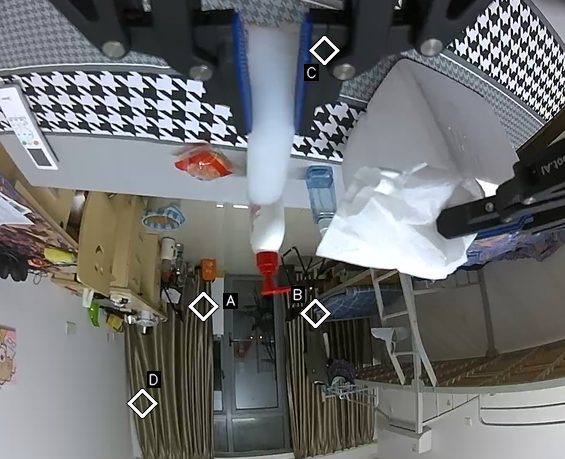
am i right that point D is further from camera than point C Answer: yes
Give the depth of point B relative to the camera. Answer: 390.2 cm
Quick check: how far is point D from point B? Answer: 266.2 cm
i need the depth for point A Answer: 360.2 cm
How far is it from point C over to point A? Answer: 383.3 cm
